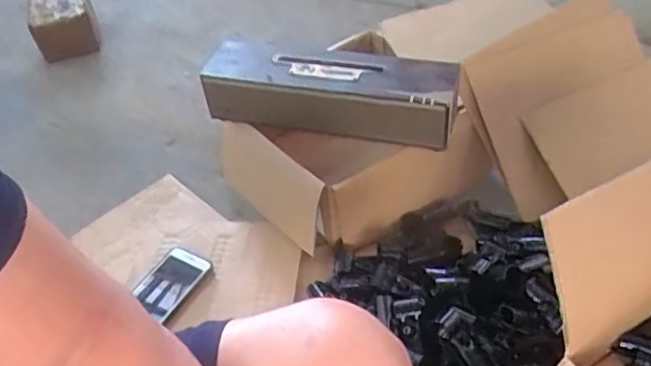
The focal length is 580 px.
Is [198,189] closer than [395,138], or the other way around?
[395,138]

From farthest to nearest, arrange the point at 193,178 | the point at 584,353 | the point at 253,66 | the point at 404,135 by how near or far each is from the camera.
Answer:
the point at 193,178
the point at 253,66
the point at 404,135
the point at 584,353

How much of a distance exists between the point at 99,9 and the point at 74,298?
1.90 m

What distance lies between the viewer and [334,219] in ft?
2.98

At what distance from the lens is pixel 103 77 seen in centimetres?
155.9

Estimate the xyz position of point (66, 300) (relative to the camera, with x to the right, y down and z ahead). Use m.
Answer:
(-0.134, 0.061, 0.300)

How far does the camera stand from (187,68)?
1.48 meters

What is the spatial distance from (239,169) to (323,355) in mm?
721

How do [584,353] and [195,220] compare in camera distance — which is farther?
[195,220]

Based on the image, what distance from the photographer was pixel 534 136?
1063mm

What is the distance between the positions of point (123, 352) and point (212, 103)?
73.8cm

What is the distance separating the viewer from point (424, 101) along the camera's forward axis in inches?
34.46

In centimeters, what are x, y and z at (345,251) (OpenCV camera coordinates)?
(3.0, 10.3, 87.7)

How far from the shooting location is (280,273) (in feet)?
2.92

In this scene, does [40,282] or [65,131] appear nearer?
[40,282]

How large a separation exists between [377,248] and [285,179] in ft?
0.66

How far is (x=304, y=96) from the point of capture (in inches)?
36.60

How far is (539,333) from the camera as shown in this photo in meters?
0.71

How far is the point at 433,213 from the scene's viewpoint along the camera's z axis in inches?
35.91

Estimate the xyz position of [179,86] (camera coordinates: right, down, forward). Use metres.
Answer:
(-0.371, -0.245, 1.480)

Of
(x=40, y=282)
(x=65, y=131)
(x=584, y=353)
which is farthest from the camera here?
(x=65, y=131)

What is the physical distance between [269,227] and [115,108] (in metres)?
0.68
